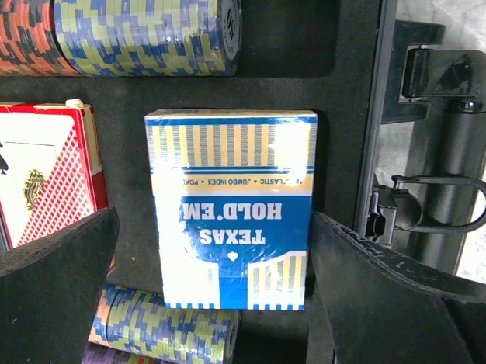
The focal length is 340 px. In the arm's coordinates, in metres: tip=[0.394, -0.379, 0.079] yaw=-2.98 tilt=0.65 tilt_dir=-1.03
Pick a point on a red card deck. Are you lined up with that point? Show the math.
Red card deck: at (40, 143)
Going straight down, the gripper lands at: (212, 219)
Offset right in the picture ≈ -0.086 m
Offset up in the picture ≈ 0.029 m
Picture right, in the arm's axes = (cos(yaw), sin(yaw)) = (cos(-2.98), sin(-2.98)) = (-0.987, -0.161)
Picture up, in the arm's axes = (-sin(yaw), cos(yaw)) = (0.161, -0.987)
Move = offset right · picture right + offset up · picture up = -0.086 · (-0.987, -0.161) + 0.029 · (0.161, -0.987) = (0.090, -0.015) m
Goal = tip + move = (0.394, -0.379) + (0.090, -0.015) = (0.484, -0.394) m
Length of the move = √(0.090² + (-0.015)²) = 0.091 m
Lined up (within 0.02 m)? 0.091 ≥ 0.02, so no
